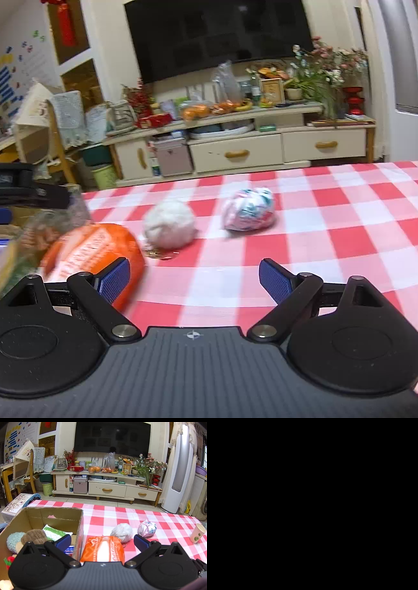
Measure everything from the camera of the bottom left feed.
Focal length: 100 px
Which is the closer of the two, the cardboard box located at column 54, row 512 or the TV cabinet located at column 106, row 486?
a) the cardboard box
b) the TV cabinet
a) the cardboard box
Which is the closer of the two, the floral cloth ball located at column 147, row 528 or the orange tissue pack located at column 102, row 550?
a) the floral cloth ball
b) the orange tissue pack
b) the orange tissue pack
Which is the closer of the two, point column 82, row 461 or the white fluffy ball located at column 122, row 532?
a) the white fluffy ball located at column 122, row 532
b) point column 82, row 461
a) the white fluffy ball located at column 122, row 532
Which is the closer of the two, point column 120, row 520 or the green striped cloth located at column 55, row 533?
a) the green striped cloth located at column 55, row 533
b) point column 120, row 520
a) the green striped cloth located at column 55, row 533
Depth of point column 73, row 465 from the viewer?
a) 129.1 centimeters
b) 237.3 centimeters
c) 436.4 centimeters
a) 129.1 centimeters
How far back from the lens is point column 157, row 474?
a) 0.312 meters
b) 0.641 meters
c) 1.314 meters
c) 1.314 meters
